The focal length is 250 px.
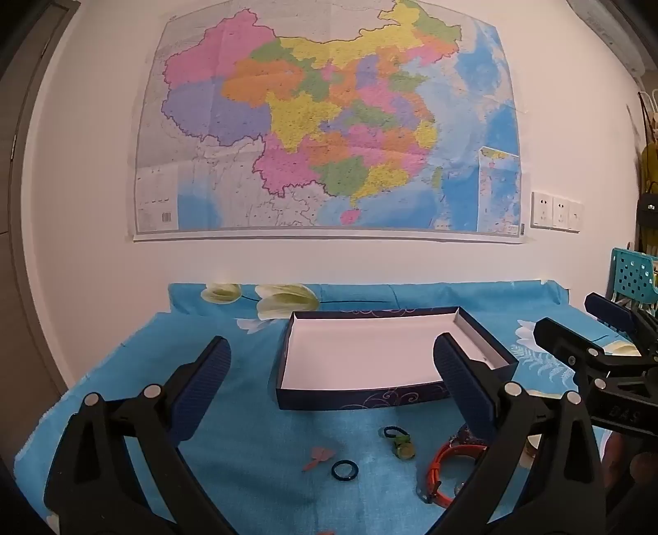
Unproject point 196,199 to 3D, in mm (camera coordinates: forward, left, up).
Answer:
(451, 273, 133)

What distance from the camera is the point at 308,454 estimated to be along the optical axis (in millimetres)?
179

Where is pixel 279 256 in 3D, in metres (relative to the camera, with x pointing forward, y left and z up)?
(0.481, 0.099, 0.017)

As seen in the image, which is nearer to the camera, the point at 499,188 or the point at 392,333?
the point at 392,333

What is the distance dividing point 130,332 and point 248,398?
54.1 centimetres

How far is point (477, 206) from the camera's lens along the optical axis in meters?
0.463

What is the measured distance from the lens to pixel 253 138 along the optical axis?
425mm

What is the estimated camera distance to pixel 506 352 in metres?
0.270

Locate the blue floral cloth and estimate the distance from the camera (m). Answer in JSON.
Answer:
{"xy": [247, 432], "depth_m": 0.197}

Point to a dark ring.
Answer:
(344, 469)

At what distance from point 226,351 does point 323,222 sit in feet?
1.282

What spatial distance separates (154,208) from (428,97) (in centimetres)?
62.8

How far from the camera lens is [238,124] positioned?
0.417 m

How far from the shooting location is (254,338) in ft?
1.211

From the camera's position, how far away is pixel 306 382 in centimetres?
27.9

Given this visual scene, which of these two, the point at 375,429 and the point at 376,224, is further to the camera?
the point at 376,224

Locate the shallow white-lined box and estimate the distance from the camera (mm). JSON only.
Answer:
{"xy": [370, 354], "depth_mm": 336}

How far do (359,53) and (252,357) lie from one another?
23.00 inches

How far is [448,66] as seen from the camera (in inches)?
14.99

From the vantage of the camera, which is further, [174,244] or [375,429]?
[174,244]
